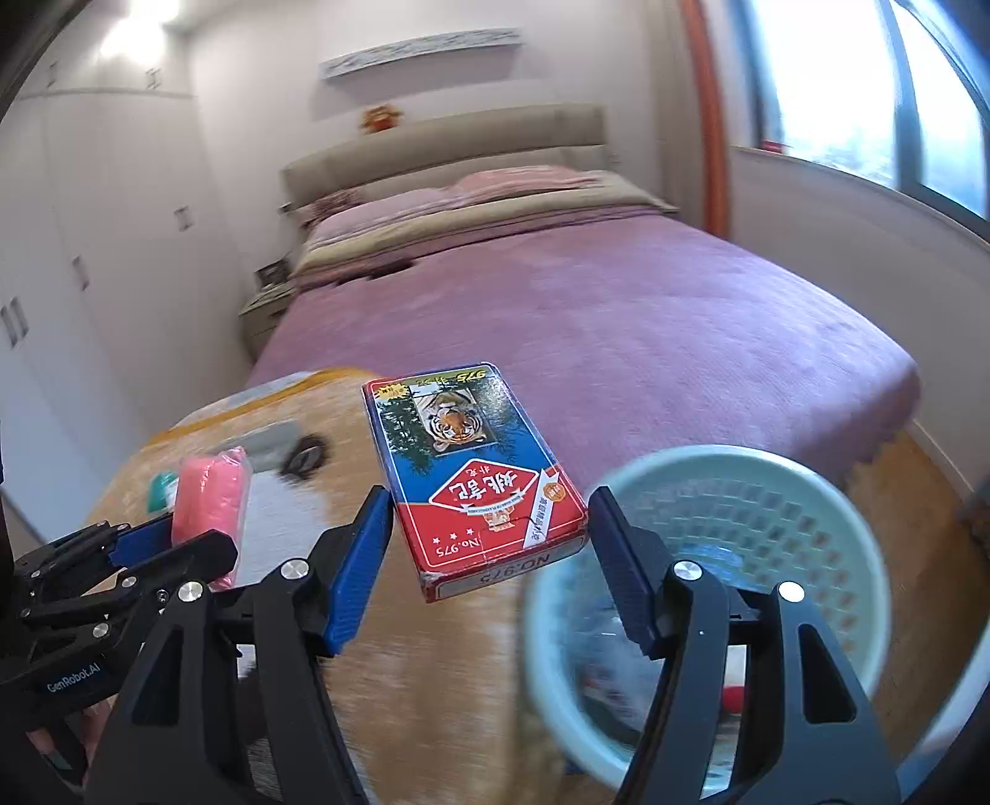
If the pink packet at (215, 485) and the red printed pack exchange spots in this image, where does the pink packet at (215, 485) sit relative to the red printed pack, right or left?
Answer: Right.
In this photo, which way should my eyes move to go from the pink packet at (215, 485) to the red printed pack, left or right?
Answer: Right.
